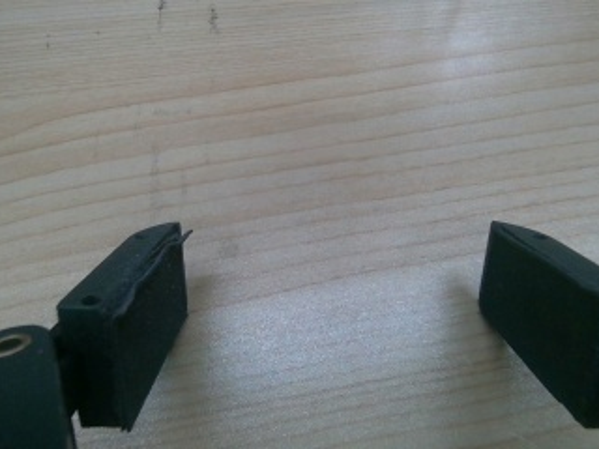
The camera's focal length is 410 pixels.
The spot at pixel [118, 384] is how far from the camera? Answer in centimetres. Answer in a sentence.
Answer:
The spot at pixel [118, 384] lies at roughly 6.4 centimetres from the camera.
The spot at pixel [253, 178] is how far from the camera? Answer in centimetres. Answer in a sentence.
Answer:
The spot at pixel [253, 178] lies at roughly 12.7 centimetres from the camera.
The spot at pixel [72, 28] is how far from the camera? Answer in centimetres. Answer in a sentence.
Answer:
The spot at pixel [72, 28] lies at roughly 15.8 centimetres from the camera.
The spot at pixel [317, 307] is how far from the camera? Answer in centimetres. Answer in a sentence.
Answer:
The spot at pixel [317, 307] lies at roughly 10.8 centimetres from the camera.
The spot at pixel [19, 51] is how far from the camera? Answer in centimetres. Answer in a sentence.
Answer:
The spot at pixel [19, 51] lies at roughly 15.2 centimetres from the camera.
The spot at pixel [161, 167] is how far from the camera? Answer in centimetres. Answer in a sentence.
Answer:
The spot at pixel [161, 167] lies at roughly 12.8 centimetres from the camera.
